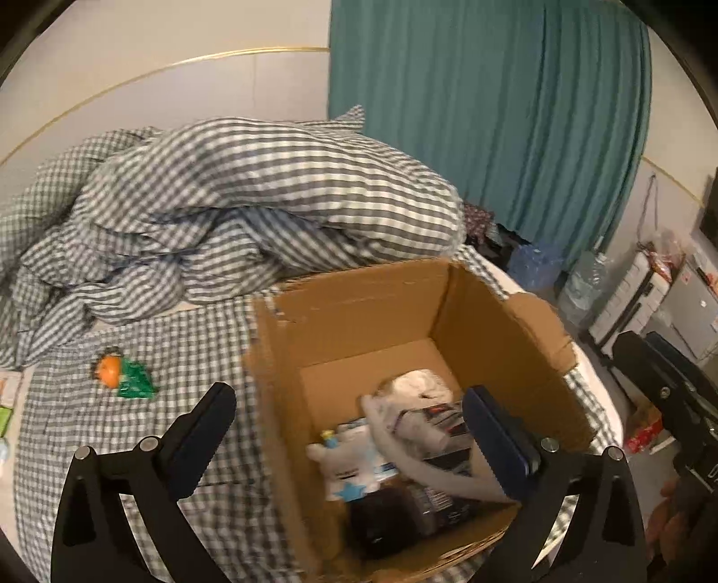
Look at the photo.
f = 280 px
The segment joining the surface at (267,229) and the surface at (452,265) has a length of 268 mm.
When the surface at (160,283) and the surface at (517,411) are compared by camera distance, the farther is the surface at (160,283).
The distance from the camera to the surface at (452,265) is 330 mm.
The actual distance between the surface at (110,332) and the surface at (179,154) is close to 380 mm.
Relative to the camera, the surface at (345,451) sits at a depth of 222 mm.
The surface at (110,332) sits 407 mm from the camera.
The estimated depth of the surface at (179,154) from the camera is 292 mm.
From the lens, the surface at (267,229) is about 394 mm away.
